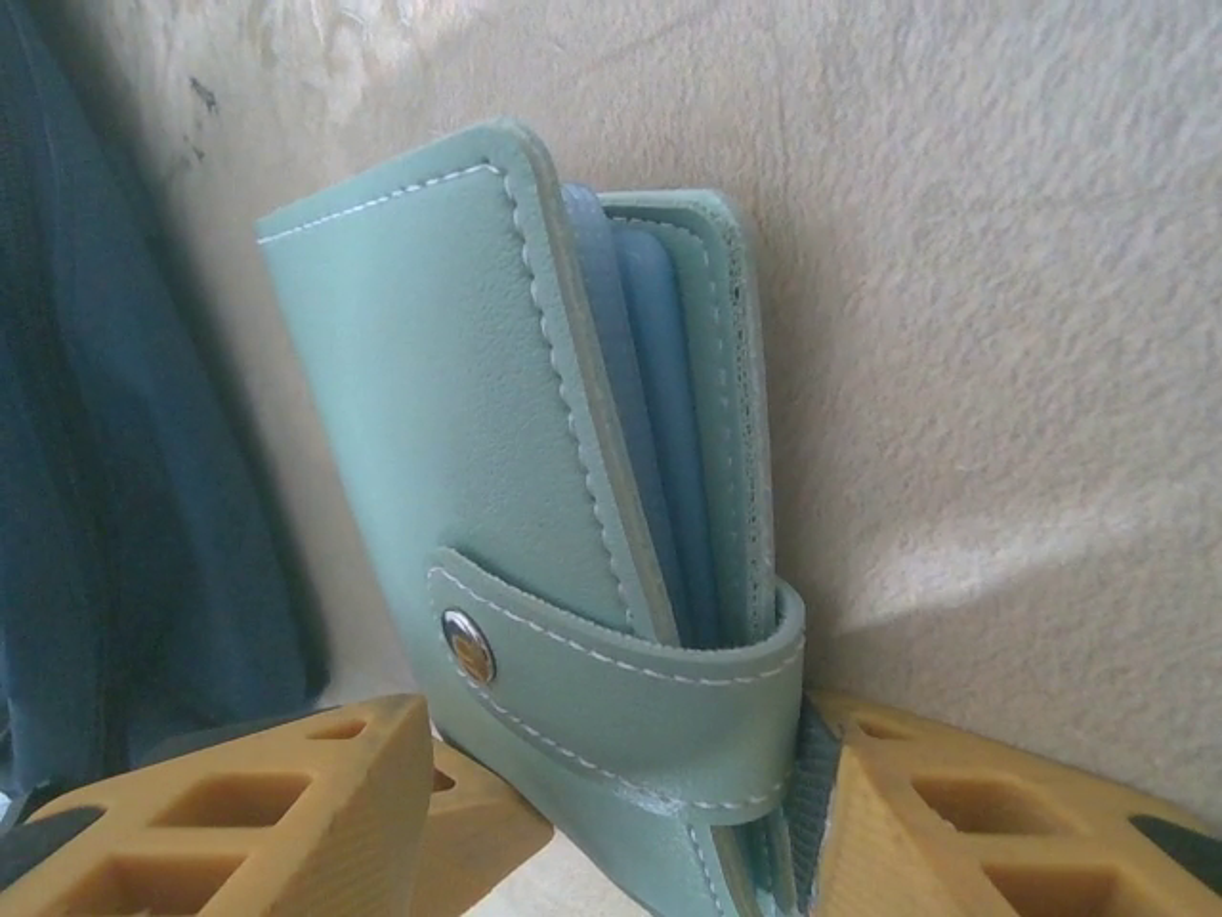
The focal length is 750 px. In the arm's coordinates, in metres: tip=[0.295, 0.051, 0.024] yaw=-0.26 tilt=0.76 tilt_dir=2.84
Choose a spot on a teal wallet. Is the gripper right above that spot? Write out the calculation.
Teal wallet: pixel (421, 404)
Going straight down, the gripper lands at: (612, 725)
Offset right in the image ~ -0.017 m
Offset up in the image ~ 0.041 m
Image right, in the arm's axes = (cos(yaw), sin(yaw)) = (cos(-0.26), sin(-0.26)) = (0.966, -0.257)
Image up, in the arm's axes = (-sin(yaw), cos(yaw)) = (0.257, 0.966)
Move = offset right * image right + offset up * image up = -0.017 * (0.966, -0.257) + 0.041 * (0.257, 0.966) = (-0.006, 0.044) m
New position = tip + move = (0.295, 0.051) + (-0.006, 0.044) = (0.289, 0.095) m
Length of the move = sqrt((-0.006)**2 + 0.044**2) = 0.044 m
Lined up (within 0.02 m)? 0.044 >= 0.02, so no
